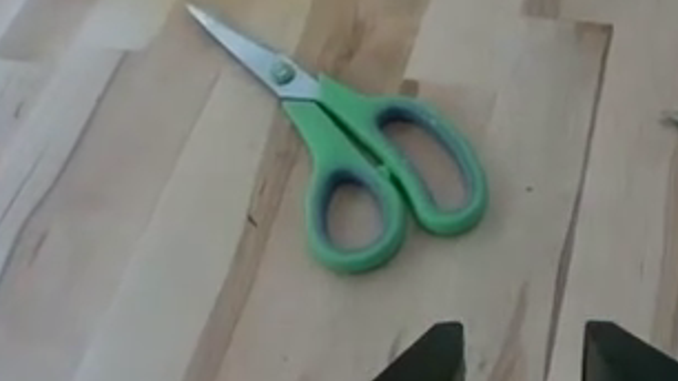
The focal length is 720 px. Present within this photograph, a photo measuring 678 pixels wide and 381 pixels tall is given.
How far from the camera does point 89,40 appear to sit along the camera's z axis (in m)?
0.387

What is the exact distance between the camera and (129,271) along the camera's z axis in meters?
0.307

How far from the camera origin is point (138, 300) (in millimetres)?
299

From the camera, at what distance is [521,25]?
322 millimetres

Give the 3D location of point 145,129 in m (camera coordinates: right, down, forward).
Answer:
(-0.086, -0.027, 0.346)

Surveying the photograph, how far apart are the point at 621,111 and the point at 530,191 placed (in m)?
0.053

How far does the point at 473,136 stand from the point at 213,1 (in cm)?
16.1

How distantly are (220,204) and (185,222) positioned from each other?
0.63 inches

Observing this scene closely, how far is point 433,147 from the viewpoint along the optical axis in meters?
0.300

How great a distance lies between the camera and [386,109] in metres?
0.307

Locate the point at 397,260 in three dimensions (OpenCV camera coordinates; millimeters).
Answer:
(23, 27, 277)

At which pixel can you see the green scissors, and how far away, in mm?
(377, 153), 295 mm

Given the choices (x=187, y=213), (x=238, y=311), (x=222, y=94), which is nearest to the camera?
(x=238, y=311)

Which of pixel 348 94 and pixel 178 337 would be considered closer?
pixel 178 337

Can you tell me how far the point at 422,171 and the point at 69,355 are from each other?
0.155m

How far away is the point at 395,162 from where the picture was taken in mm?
289

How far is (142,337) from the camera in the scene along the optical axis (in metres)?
0.289

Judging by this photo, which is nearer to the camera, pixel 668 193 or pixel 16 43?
pixel 668 193
